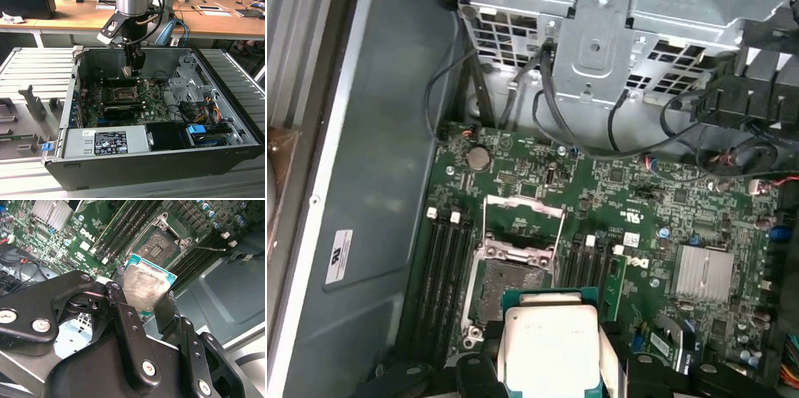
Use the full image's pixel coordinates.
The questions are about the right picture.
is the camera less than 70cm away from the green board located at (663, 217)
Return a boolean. true
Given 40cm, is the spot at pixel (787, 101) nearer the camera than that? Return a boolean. true
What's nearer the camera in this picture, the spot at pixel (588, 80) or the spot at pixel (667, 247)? That's the spot at pixel (588, 80).
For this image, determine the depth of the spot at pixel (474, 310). 29.1cm or so.
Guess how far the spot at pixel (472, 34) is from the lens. About 26.9cm from the camera.
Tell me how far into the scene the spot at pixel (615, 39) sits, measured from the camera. 22.2cm or so.
